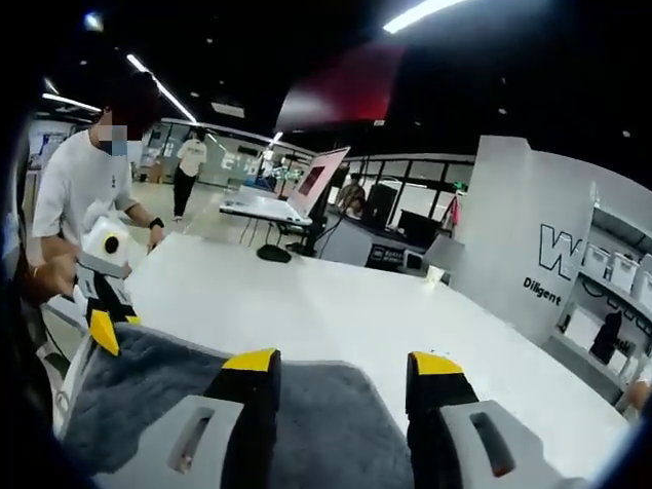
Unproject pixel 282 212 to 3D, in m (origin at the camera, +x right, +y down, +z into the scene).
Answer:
(-0.141, -0.106, 0.698)

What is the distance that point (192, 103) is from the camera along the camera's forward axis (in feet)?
11.36

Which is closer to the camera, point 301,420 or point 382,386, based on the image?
point 301,420

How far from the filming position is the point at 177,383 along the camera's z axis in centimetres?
14.8

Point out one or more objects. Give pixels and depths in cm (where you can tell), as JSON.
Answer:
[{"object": "table", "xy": [336, 297], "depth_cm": 50.8}, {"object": "lettered wall", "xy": [540, 255]}, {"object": "towel", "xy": [326, 429], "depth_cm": 15.7}, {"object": "person", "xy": [190, 162]}]

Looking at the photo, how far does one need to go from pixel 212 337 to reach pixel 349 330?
0.790 feet

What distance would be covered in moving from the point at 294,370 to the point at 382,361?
5.97 inches

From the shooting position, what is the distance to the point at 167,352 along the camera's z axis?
18.1 centimetres

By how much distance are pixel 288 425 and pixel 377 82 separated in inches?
29.89

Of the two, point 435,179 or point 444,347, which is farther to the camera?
point 435,179

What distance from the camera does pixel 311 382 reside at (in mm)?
223

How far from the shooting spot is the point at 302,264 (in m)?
0.66

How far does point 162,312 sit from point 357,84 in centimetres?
75.1

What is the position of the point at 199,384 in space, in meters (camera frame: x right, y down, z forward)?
(-0.134, 0.143, 0.163)

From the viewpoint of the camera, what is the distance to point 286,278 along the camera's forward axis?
20.72 inches

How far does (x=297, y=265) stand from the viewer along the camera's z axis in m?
0.64

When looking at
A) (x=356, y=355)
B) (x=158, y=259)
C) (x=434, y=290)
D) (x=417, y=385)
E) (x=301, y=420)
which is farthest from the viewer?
(x=434, y=290)

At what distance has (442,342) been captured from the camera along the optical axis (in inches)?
15.91
